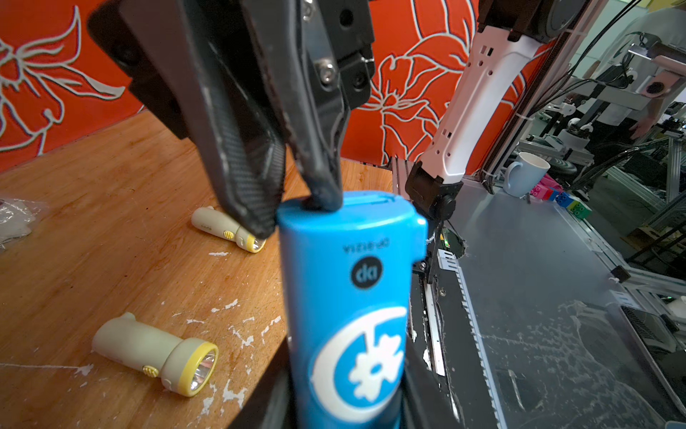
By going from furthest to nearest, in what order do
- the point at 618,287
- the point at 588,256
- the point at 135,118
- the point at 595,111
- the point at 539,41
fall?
the point at 595,111
the point at 135,118
the point at 588,256
the point at 618,287
the point at 539,41

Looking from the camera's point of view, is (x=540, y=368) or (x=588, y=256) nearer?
(x=540, y=368)

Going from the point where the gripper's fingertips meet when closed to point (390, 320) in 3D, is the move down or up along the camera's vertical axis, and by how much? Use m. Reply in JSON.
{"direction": "up", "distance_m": 0.024}

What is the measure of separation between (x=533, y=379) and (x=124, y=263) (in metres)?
0.60

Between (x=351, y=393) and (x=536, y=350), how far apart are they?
450 mm

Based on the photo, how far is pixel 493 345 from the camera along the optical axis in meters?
0.36

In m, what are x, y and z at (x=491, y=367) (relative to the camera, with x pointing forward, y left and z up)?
(0.335, -0.202, -0.209)

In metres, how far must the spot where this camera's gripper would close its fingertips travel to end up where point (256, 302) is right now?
0.28

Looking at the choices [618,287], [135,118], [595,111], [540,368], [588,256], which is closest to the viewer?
[540,368]

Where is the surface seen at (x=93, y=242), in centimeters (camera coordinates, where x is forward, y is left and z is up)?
(35.7, 37.9, -5.0)

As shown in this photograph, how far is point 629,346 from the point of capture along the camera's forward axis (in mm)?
399

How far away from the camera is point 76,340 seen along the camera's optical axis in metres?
0.27

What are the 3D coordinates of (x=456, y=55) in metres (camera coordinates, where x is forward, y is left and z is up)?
(0.582, -0.266, 0.346)

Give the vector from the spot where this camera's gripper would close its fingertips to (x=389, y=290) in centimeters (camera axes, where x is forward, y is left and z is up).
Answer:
(-3.7, -1.0, 3.2)

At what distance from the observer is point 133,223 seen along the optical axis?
0.39 m

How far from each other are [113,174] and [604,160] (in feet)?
5.53

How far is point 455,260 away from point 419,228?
468 millimetres

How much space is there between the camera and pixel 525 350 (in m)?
0.36

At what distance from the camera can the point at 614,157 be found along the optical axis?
3.370ft

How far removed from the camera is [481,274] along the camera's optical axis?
1.521 feet

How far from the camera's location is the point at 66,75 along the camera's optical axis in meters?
0.51

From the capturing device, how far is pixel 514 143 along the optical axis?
659 mm

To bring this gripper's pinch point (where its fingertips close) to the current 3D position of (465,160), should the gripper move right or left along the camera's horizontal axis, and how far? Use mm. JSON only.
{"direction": "right", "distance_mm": 181}

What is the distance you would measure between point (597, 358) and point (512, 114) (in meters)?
0.53

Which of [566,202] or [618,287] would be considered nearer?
[618,287]

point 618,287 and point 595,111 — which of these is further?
point 595,111

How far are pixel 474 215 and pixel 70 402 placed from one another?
2.348 feet
